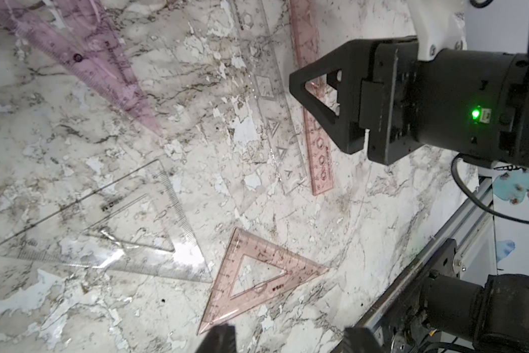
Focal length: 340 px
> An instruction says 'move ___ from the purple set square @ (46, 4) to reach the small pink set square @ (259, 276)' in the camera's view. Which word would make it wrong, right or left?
left
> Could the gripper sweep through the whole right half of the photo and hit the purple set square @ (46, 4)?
no
